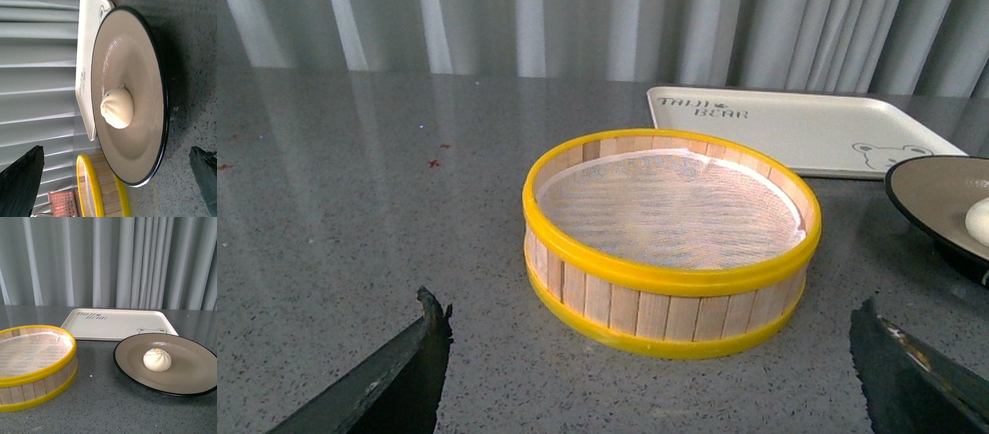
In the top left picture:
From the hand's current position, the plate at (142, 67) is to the right.
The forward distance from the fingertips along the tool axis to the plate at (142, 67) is 5.2 inches.
